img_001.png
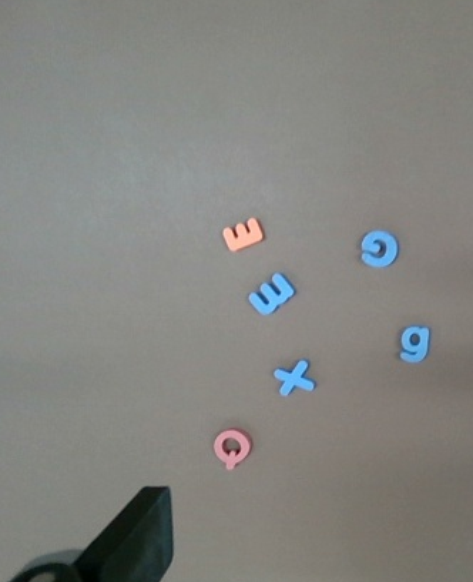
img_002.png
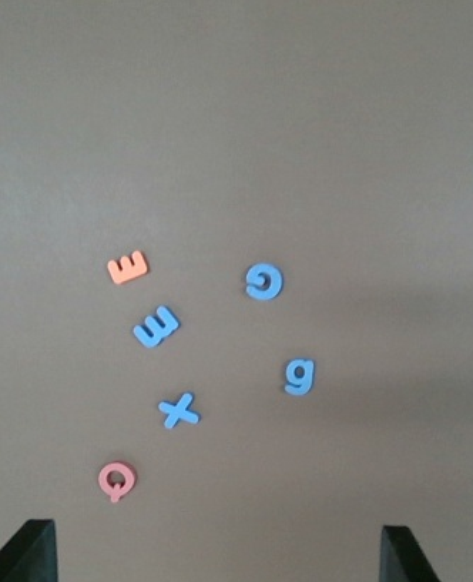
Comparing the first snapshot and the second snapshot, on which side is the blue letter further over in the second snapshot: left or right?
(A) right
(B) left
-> B
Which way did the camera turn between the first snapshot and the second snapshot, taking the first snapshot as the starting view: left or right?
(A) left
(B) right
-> B
